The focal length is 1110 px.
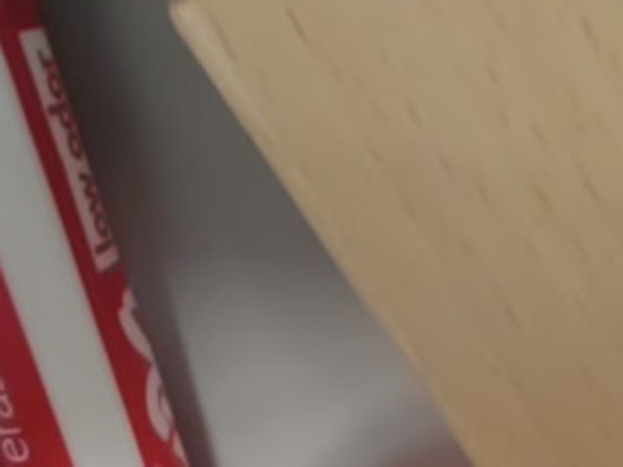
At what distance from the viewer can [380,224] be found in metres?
0.09

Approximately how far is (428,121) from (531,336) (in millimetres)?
20

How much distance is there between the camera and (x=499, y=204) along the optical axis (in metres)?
0.09

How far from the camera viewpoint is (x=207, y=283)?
11.7 cm

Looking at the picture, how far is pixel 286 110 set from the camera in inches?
3.53

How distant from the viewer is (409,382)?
118mm

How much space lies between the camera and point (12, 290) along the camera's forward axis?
0.10 metres

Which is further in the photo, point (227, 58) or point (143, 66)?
point (143, 66)

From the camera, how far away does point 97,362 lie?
103mm

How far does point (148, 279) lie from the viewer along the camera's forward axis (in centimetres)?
11.7

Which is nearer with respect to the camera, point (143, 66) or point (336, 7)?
point (336, 7)

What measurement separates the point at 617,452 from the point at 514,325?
0.01 m

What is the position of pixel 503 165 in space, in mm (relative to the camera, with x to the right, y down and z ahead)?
(15, -6, 89)

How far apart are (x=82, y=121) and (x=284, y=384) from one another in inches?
1.33

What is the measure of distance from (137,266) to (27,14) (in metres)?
0.03

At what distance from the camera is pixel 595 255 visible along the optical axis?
0.298 feet

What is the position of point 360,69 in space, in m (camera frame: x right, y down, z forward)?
(0.004, -0.013, 0.088)

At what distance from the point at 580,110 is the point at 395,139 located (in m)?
0.01

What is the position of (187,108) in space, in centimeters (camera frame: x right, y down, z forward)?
(-1.2, -1.2, 11.3)
